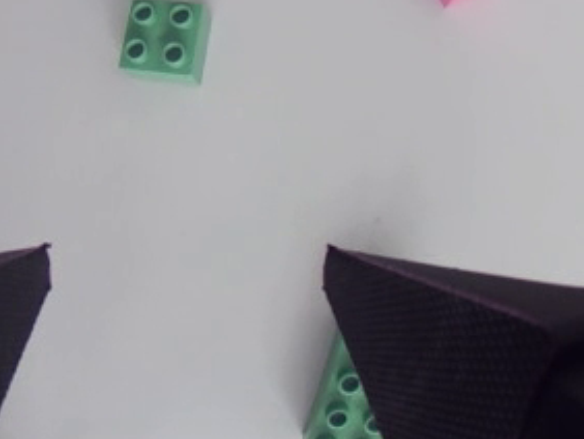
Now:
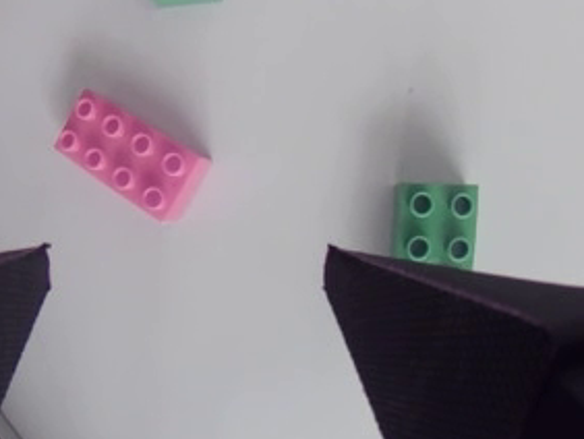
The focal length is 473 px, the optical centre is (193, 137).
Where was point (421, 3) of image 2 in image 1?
[409, 128]
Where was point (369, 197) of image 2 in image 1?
[312, 318]
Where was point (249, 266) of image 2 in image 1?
[186, 359]
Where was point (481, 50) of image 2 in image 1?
[458, 189]
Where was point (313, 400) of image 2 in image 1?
out of view
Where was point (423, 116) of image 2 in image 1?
[383, 249]
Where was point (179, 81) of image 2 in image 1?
[140, 166]
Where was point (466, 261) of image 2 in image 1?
hidden
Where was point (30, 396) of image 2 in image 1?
out of view
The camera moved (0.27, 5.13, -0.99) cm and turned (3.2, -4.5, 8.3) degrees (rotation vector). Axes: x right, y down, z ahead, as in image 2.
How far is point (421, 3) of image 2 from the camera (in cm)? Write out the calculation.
In image 1: (409, 128)
Lens distortion: too large to triangulate
Depth by eye ≈ 18.4 cm
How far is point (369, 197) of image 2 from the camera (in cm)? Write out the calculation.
In image 1: (312, 318)
Lens distortion: too large to triangulate
Depth by eye ≈ 18.2 cm
